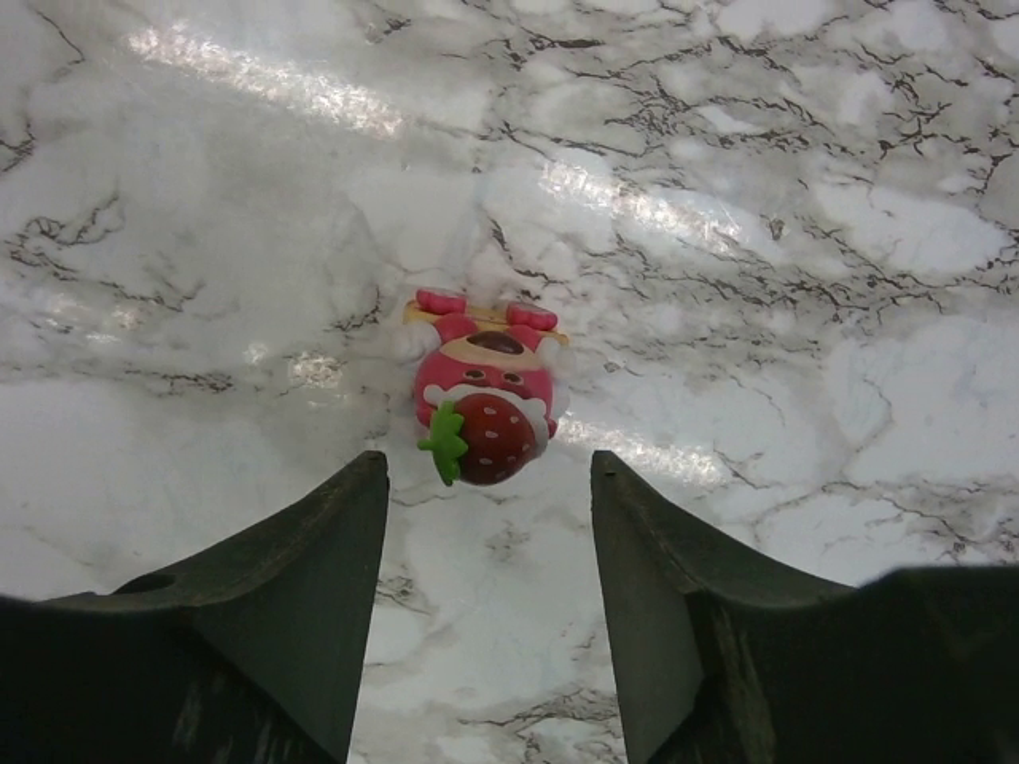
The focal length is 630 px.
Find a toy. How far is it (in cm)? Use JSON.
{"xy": [489, 397], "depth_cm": 14.2}
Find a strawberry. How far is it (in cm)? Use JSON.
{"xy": [483, 441], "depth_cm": 13.6}
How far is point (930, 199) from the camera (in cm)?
20.8
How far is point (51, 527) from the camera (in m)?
0.202
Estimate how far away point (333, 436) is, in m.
0.205
